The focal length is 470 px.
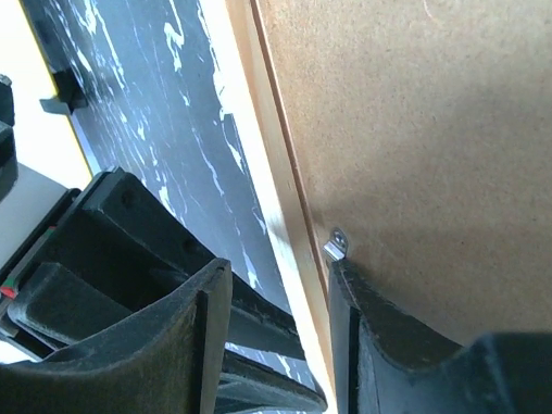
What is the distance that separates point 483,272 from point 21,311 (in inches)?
5.64

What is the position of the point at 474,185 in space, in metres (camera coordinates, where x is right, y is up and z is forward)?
(0.041, 0.004, 0.094)

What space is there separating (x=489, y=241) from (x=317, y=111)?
57 millimetres

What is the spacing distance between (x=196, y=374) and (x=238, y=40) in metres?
0.088

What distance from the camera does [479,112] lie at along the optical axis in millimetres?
85

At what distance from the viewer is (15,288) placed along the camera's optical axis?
0.169m

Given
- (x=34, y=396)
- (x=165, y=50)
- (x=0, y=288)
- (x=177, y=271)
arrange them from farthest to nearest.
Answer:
(x=165, y=50)
(x=177, y=271)
(x=0, y=288)
(x=34, y=396)

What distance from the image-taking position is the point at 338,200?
5.52 inches

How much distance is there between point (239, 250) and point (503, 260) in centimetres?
18.8

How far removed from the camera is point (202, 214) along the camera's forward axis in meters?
0.299

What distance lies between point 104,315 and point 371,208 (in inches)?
4.24

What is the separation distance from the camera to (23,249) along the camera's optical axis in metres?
0.181

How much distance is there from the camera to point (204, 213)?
0.970 feet

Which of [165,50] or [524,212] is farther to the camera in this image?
[165,50]

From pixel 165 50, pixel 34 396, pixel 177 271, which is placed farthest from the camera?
pixel 165 50

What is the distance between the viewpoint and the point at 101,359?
0.070 meters

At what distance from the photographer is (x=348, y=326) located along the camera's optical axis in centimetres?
9.7

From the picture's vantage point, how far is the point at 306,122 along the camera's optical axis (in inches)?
5.30

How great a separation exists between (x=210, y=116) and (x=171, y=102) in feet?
0.151

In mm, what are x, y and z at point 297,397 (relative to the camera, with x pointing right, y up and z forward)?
(9, -78, 191)

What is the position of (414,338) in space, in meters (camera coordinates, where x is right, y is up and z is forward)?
(0.024, -0.023, 0.080)

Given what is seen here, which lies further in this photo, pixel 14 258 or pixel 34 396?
pixel 14 258

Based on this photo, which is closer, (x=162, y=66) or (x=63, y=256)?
(x=63, y=256)
